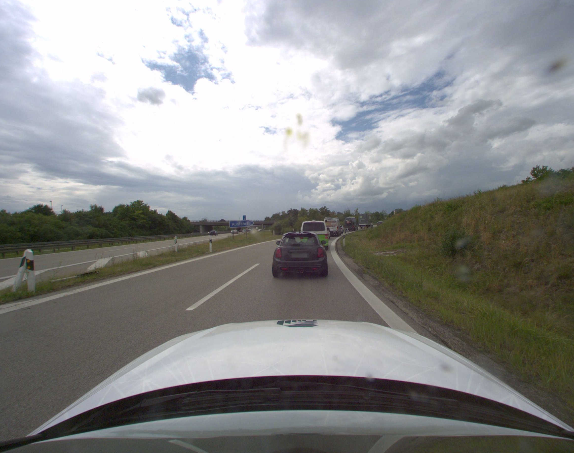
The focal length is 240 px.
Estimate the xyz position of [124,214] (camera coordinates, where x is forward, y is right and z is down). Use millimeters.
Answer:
(74043, -48227, -3668)

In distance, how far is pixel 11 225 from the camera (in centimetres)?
4144

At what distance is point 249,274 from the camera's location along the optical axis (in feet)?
27.1

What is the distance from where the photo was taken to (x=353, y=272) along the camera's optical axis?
8.05 metres

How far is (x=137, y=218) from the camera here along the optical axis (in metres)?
75.5

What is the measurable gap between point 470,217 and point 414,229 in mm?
4313

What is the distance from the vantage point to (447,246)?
9691 mm

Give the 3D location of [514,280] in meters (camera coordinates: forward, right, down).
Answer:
(6.43, 6.16, 1.45)

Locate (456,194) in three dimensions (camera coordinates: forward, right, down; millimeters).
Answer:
(15702, 11094, -2037)

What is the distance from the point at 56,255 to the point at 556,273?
87.4ft

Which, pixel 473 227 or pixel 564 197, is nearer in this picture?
pixel 564 197

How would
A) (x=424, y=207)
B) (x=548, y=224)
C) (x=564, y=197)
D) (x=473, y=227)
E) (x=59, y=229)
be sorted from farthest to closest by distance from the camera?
(x=59, y=229), (x=424, y=207), (x=473, y=227), (x=564, y=197), (x=548, y=224)

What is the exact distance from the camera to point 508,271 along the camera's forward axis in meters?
6.97

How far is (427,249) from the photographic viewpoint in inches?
450

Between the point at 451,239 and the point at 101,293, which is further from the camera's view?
the point at 451,239

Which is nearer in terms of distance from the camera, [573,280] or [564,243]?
[573,280]

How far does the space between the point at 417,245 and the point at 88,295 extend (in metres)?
13.8

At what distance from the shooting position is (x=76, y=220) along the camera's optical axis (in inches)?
2115

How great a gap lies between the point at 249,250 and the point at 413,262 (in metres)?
10.4

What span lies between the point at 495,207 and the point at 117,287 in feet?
49.5

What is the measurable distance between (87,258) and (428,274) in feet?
58.9

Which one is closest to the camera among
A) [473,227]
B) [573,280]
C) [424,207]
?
[573,280]

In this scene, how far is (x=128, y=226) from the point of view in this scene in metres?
72.0
